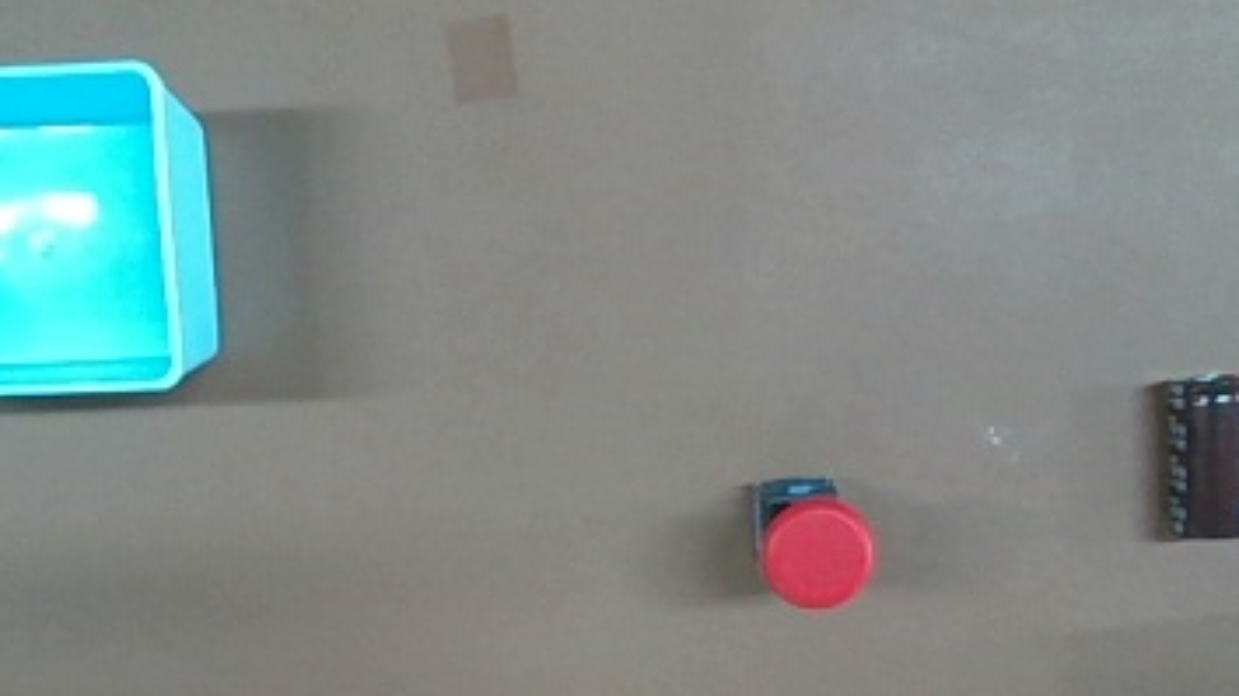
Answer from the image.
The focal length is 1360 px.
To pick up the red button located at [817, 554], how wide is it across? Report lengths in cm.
The span of the red button located at [817, 554] from edge to edge is 4 cm.
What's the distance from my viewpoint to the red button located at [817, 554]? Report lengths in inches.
The camera is separated from the red button located at [817, 554] by 18 in.
